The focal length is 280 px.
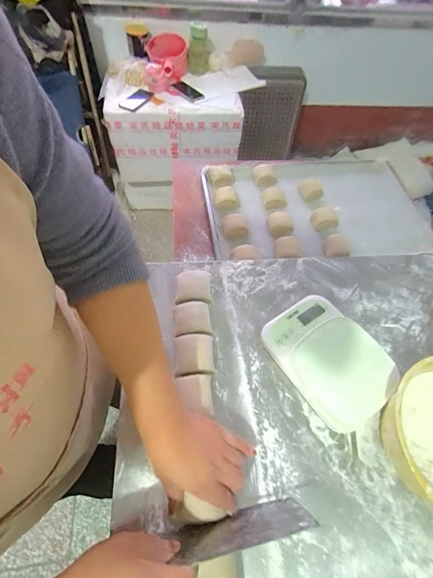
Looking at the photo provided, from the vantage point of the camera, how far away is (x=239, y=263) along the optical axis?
56.2 centimetres

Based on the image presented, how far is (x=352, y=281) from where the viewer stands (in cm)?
57.1

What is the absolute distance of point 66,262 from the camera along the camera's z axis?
0.833 ft

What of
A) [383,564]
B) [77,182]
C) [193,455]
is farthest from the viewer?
[383,564]

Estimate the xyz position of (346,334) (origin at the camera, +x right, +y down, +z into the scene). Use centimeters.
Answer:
(21.2, 7.4, 46.3)

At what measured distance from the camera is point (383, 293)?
0.566m

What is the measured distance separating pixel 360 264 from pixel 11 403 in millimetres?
615

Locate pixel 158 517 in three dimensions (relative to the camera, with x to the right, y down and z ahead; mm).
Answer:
(-73, 286, 357)

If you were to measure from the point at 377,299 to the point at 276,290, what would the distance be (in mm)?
200

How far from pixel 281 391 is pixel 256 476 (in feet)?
0.398

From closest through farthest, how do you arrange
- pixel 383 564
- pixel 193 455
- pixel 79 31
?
1. pixel 193 455
2. pixel 383 564
3. pixel 79 31

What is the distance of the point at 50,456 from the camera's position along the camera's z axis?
0.309m

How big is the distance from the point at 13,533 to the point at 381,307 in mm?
707

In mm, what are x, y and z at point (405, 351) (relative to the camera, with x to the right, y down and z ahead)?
(334, 110, 503)

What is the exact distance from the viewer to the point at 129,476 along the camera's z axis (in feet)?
1.245

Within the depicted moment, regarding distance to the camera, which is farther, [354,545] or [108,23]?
[108,23]

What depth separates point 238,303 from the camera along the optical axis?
0.524 meters

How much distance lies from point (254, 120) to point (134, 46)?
69.5cm

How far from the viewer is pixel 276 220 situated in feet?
2.470

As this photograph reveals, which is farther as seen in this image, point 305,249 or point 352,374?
point 305,249

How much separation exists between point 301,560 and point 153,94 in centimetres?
151.4

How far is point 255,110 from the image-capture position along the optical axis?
1585 millimetres

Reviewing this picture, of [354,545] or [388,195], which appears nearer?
[354,545]
